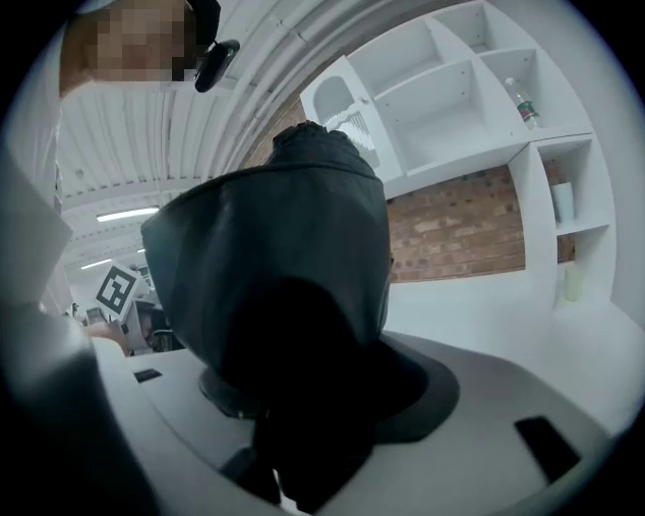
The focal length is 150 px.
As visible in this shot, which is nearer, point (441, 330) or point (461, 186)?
point (441, 330)

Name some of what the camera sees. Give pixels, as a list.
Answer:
- umbrella (282,293)

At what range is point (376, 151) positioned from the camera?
43.0 centimetres

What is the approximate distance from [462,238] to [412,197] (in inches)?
11.83

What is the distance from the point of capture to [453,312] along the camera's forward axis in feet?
1.434

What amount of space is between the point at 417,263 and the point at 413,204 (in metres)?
0.294

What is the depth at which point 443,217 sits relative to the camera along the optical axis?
58.3 cm

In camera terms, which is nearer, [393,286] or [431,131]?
[431,131]

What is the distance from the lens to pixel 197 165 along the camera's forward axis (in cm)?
181.0

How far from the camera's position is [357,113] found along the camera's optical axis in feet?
1.412

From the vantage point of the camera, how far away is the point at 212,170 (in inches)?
67.57

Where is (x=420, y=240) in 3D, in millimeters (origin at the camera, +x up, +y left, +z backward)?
(84, -479, -675)

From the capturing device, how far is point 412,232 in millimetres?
693

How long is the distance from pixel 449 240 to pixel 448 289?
0.223 m

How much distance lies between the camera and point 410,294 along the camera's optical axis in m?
0.671

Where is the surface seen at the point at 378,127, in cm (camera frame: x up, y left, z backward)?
(43.0, -18.4, -40.1)

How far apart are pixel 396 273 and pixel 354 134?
687 millimetres

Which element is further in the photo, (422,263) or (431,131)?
(422,263)
